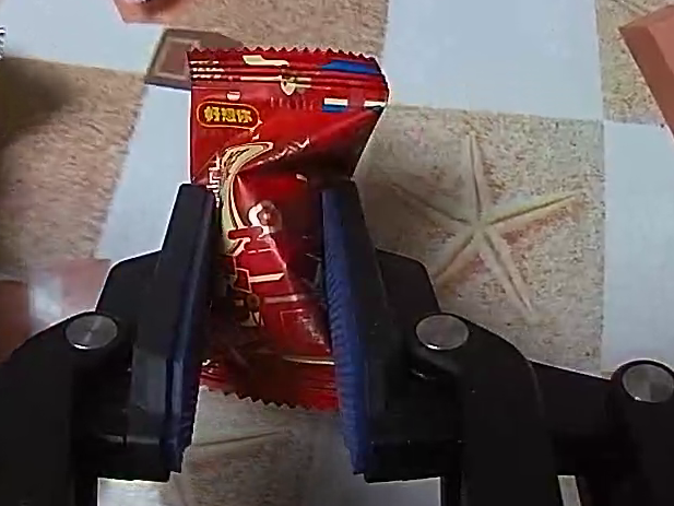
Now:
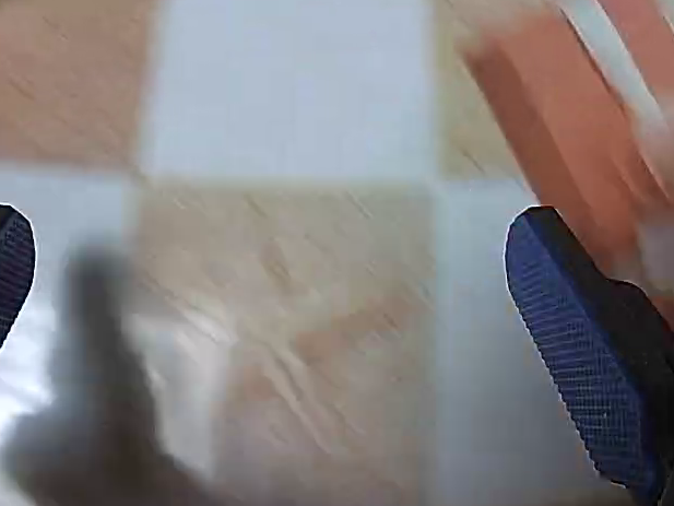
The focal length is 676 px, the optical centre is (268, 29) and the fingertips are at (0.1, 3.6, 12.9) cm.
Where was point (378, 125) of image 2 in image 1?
[559, 75]
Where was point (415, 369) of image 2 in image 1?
[589, 253]
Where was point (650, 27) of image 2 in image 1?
out of view
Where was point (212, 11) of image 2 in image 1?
out of view
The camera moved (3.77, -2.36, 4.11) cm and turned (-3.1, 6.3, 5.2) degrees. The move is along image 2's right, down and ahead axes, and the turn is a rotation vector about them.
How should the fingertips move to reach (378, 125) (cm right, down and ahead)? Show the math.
Same point in image 1: (559, 75)
Lens distortion: large, but it mostly cancels out here
Without the rotation = (559, 75) rotated by (3.1, -6.3, -5.2) degrees = (476, 15)
Shift in y = 15 - 125 = -110 px
Pixels from centre = 15 - 29 = -14 px
Depth = (focal length * move down - pixels from centre * move ahead) / shift = (676 * (-2.36) - (-14) * 4.11) / (-110) = (-1595.36 - (-57.54)) / (-110) = -1537.82 / (-110) = 14.0 cm
Right of the camera = (x - centre x) * depth / focal length = (378 - 268) * 14.0 / 676 = 2.3 cm
Down from the camera = (y - centre y) * depth / focal length = (125 - 29) * 14.0 / 676 = 2.0 cm
Offset = (right, down, depth) - fingertips = (2.3, 2.0, 14.0) - (0.1, 3.6, 12.9) = (2.2, -1.6, 1.1) cm
Between the fingers? maybe
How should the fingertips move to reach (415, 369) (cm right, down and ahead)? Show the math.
Same point in image 1: (589, 253)
Lens distortion: large, but it mostly cancels out here
Without the rotation = (589, 253) rotated by (3.1, -6.3, -5.2) degrees = (514, 179)
Shift in y = 179 - 369 = -190 px
Pixels from centre = 179 - 29 = 150 px
Depth = (focal length * move down - pixels from centre * move ahead) / shift = (676 * (-2.36) - 150 * 4.11) / (-190) = (-1595.36 - 616.5) / (-190) = -2211.86 / (-190) = 11.6 cm
Right of the camera: about 2.8 cm
Down from the camera: about 6.5 cm
Offset = (right, down, depth) - fingertips = (2.8, 6.5, 11.6) - (0.1, 3.6, 12.9) = (2.7, 2.9, -1.3) cm
Between the fingers? no
